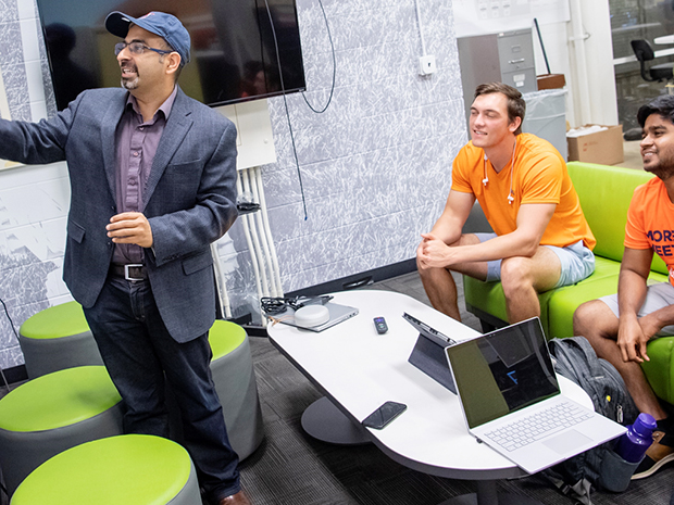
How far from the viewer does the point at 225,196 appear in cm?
198

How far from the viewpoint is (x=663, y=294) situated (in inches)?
94.0

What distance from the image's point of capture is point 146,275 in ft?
6.43

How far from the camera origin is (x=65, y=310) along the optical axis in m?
2.82

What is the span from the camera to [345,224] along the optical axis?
3.99 metres

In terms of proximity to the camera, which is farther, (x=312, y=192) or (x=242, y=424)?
(x=312, y=192)

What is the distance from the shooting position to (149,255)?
6.22 feet

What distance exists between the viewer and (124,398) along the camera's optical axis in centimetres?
209

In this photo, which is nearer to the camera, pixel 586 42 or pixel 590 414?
pixel 590 414

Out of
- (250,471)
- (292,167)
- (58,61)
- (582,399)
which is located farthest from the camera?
(292,167)

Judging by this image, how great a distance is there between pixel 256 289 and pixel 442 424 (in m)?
2.09

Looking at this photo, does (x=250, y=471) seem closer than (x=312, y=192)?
Yes

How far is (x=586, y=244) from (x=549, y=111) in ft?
7.91

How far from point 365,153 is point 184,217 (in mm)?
2218

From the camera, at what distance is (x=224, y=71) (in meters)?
3.26

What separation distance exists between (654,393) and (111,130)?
175 centimetres

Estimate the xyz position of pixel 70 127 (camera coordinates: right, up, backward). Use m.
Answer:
(-0.73, 0.34, -1.99)

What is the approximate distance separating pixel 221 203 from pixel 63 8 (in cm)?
153

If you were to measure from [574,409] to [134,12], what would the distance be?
2.29 m

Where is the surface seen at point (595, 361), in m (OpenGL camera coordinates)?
(0.76, -0.32, -2.29)

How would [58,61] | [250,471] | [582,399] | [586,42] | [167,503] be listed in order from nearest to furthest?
[167,503], [582,399], [250,471], [58,61], [586,42]

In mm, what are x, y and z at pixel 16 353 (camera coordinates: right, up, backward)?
(-1458, -461, -3319)

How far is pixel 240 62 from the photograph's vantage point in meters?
3.29
